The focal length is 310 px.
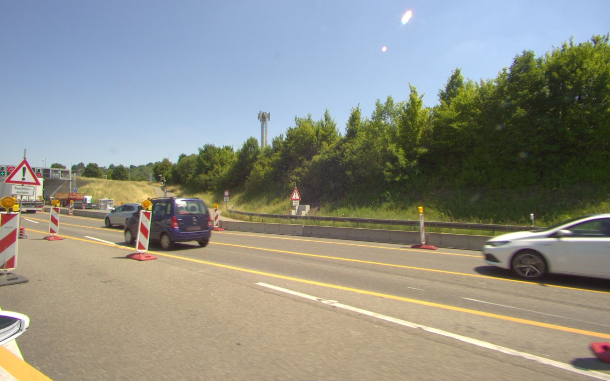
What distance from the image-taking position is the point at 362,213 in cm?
2354

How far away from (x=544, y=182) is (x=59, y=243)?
25477 mm

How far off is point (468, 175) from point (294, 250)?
1777cm

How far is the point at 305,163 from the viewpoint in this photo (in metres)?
38.4

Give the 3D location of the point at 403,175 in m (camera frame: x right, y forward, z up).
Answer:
(8.01, 25.61, 1.67)

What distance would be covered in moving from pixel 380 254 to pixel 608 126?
58.3 ft

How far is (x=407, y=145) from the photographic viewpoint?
28.5 m

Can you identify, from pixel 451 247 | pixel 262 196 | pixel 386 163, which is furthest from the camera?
pixel 262 196

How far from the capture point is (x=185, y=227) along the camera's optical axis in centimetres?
945

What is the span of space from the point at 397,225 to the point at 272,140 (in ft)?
116

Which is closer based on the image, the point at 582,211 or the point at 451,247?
the point at 451,247

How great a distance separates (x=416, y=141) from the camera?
88.1 feet

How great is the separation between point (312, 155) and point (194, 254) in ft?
97.6

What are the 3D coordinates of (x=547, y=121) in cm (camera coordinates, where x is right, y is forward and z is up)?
(1447, 1866, 432)

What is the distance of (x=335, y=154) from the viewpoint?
101 ft

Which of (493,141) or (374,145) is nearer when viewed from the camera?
(493,141)

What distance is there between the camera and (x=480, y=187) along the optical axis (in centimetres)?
2210

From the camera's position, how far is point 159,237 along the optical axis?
10229 mm

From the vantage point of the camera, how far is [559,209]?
17.4 metres

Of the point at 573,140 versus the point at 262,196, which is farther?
the point at 262,196

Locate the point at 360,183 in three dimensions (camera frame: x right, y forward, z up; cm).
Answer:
(502, 2853, 115)

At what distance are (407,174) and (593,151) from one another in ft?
38.7

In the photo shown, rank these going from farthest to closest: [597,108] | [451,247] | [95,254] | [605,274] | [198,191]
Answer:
[198,191]
[597,108]
[451,247]
[95,254]
[605,274]
